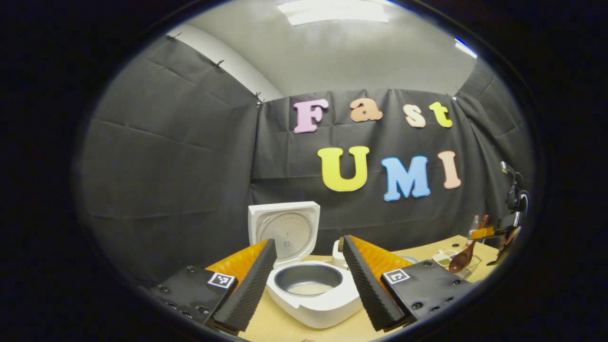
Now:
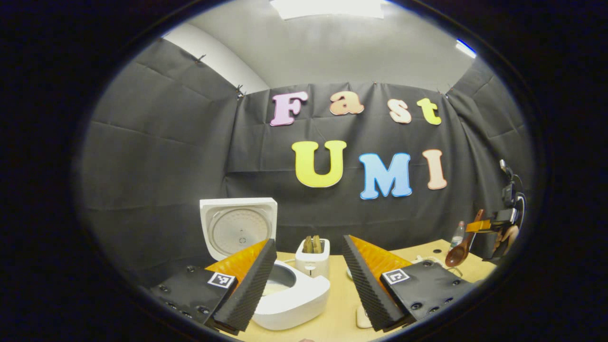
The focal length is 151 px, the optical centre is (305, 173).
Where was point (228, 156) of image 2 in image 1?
[252, 163]
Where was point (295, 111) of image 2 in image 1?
[317, 118]
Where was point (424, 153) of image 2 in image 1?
[439, 154]
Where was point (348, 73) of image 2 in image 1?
[362, 79]
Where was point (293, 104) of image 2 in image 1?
[315, 112]
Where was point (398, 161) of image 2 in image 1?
[416, 163]
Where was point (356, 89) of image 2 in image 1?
[372, 95]
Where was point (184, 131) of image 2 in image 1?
[209, 138]
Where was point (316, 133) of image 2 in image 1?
[339, 139]
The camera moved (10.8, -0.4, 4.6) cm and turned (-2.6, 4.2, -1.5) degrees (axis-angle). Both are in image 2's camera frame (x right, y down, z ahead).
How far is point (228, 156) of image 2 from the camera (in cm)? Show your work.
Match in image 1: (252, 163)
Lens distortion: too large to triangulate
Estimated depth ≈ 115.2 cm
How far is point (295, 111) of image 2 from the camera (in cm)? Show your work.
Match in image 1: (317, 118)
Lens distortion: too large to triangulate
Estimated depth ≈ 110.4 cm
